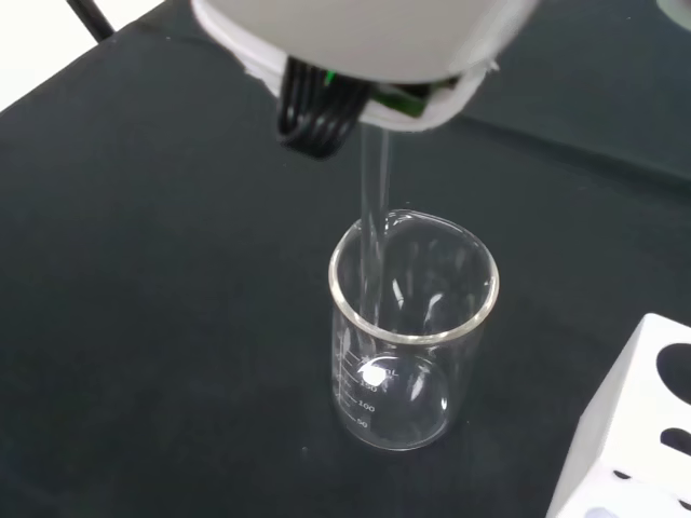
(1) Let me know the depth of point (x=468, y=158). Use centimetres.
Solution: 46.2 cm
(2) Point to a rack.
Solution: (x=637, y=432)
